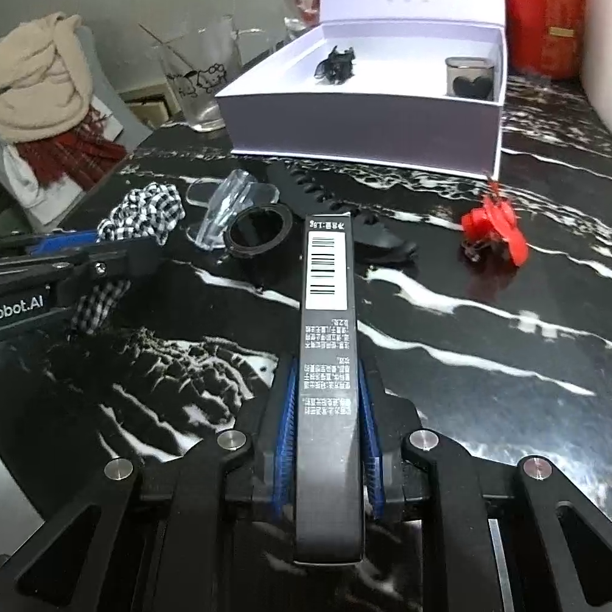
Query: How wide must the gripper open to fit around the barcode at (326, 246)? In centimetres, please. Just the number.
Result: 1.3
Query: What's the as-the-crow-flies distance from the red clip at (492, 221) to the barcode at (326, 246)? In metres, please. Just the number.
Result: 0.096
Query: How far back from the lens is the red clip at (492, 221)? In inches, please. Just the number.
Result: 7.0
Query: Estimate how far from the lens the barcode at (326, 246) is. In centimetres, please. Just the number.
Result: 13.3
